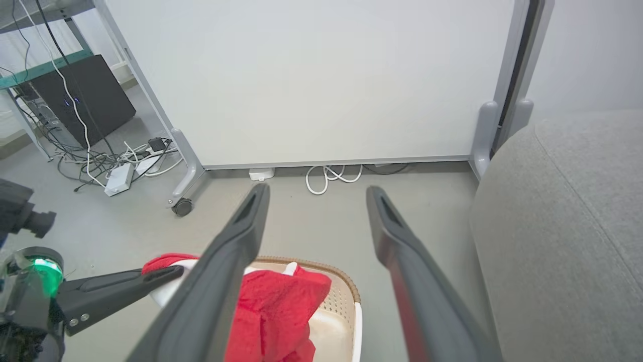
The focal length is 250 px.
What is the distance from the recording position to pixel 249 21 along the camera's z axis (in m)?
0.583

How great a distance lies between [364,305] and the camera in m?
0.519

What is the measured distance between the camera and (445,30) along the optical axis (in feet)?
1.721

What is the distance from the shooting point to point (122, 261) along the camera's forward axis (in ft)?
2.428

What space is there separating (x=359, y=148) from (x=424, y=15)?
0.368m

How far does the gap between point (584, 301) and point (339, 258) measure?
0.469 m

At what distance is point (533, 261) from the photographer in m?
0.265

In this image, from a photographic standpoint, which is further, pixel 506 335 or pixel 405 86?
pixel 405 86

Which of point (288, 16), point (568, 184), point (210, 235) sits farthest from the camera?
point (210, 235)

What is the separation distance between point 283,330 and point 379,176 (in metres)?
0.658

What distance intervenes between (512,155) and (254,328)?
412 mm

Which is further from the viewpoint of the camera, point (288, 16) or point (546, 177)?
point (288, 16)

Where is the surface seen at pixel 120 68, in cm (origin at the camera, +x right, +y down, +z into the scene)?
(-198.6, -111.8, 237.9)

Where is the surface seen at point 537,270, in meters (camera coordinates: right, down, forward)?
(0.240, 0.100, 0.257)

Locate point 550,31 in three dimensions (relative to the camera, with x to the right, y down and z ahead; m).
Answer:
(0.491, -0.312, 0.485)

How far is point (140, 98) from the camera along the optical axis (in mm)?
2232

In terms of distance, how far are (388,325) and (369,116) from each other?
20.17 inches

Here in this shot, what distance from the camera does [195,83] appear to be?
0.714 meters

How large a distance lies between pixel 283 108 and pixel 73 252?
2.885ft

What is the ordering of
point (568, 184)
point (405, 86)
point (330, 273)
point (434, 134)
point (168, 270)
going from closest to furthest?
point (168, 270) → point (568, 184) → point (330, 273) → point (405, 86) → point (434, 134)

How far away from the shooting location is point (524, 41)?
1.680 ft

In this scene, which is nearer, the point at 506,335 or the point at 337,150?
the point at 506,335

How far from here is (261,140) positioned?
2.653ft
